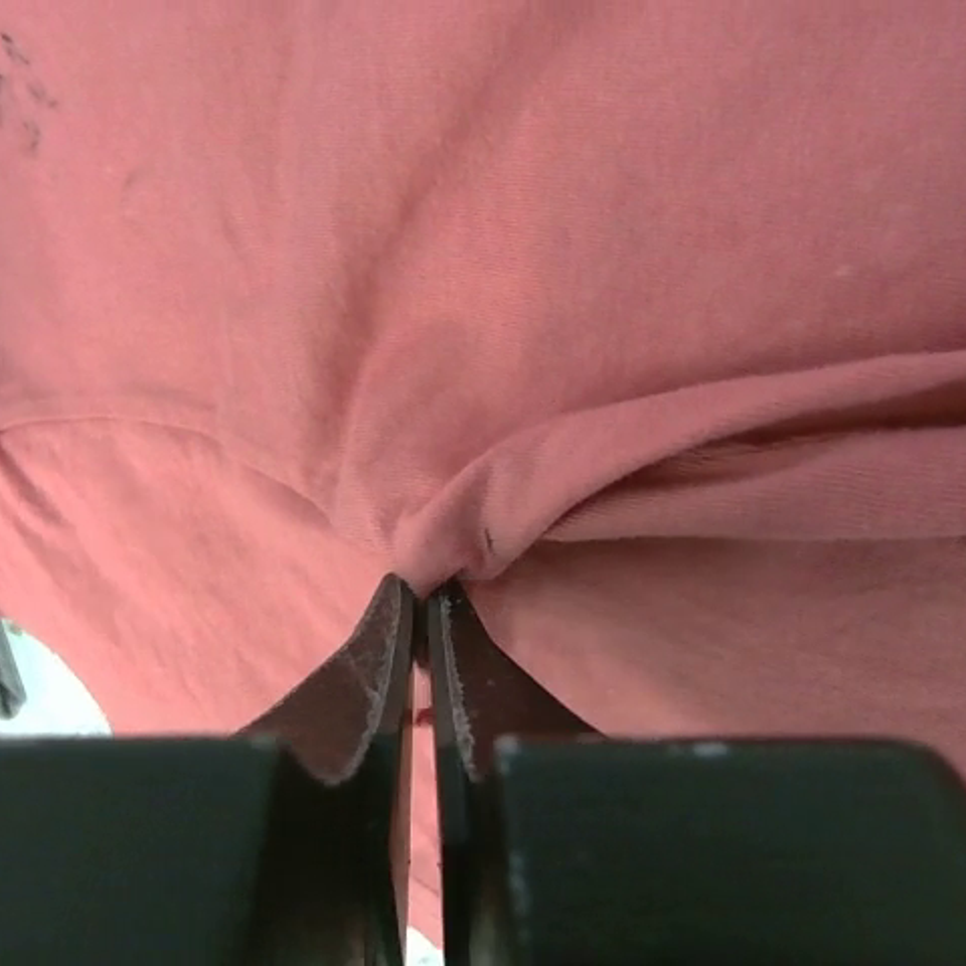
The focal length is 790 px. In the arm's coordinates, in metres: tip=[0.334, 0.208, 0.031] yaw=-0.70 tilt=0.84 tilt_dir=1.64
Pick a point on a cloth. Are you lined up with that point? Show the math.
Cloth: at (653, 320)
Spot straight below the gripper: (462, 572)
Offset right in the picture ≈ 0.036 m
Offset up in the picture ≈ 0.052 m
Picture right, in the arm's axes = (cos(yaw), sin(yaw)) = (cos(-0.70), sin(-0.70)) = (0.765, -0.644)
Picture up, in the arm's axes = (-sin(yaw), cos(yaw)) = (0.644, 0.765)
Move = offset right × picture right + offset up × picture up = 0.036 × (0.765, -0.644) + 0.052 × (0.644, 0.765) = (0.061, 0.017) m
Goal = tip + move = (0.334, 0.208) + (0.061, 0.017) = (0.395, 0.225) m
Distance to move = √(0.061² + 0.017²) = 0.063 m
Lined up (within 0.02 m)? 0.063 ≥ 0.02, so no
